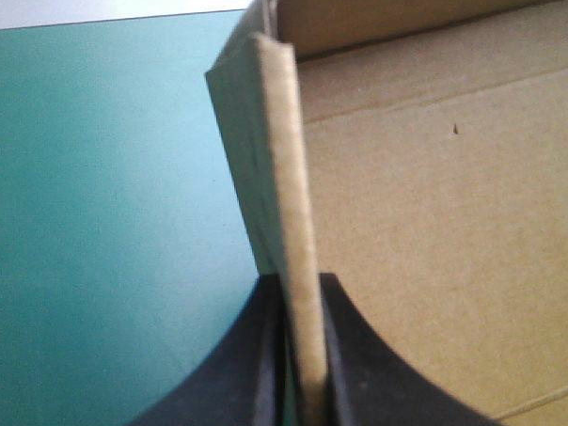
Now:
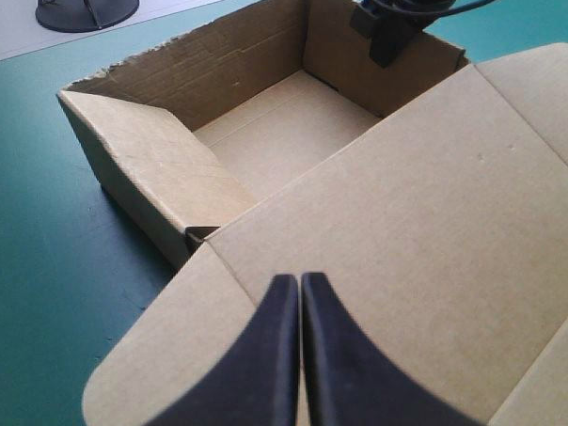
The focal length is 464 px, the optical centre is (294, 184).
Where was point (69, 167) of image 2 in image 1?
[72, 273]
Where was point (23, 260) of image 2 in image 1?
out of view
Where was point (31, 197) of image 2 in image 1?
[12, 319]
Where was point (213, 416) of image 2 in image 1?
on the gripper
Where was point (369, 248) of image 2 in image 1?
out of view
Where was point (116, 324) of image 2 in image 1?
out of view
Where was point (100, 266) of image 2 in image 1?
out of view
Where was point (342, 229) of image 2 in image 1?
out of view
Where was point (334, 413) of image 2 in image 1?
on the gripper
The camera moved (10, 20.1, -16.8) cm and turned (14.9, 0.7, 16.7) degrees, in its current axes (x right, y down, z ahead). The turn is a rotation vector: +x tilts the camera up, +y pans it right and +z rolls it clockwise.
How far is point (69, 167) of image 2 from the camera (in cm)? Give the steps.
In image 1: (72, 273)
Lens distortion: small
With the camera's turn undone = (72, 273) rotated by (-14.9, -0.7, -16.7) degrees = (98, 478)
Disparity in y = 478 − 167 = 311 px
Pixels from centre = 478 − 184 = 294 px
Depth = (focal length × move down − pixels from centre × move ahead) / disparity = (464 × 20.1 − 294 × (-16.8)) / 311 = (9326.4 − (-4939.2)) / 311 = 14265.6 / 311 = 45.9 cm
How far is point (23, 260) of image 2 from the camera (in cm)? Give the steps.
In image 1: out of view, so can't triangulate
Estimated depth ≈ 38.9 cm
